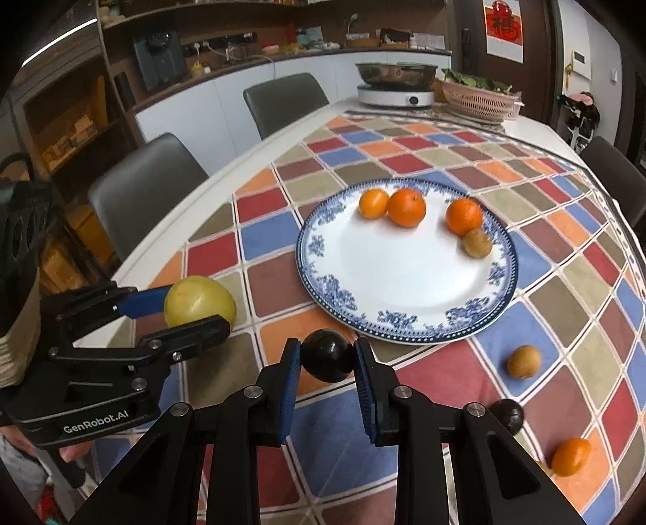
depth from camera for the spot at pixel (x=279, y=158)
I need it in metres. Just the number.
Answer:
0.422
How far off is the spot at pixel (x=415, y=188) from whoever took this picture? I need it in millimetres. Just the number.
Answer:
278
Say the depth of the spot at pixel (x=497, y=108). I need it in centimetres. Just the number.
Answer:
42.2
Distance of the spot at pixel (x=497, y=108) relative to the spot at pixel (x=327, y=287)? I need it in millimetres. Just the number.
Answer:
675
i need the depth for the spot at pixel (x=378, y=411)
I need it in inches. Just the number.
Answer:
2.7
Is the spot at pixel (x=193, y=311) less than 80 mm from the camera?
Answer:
no
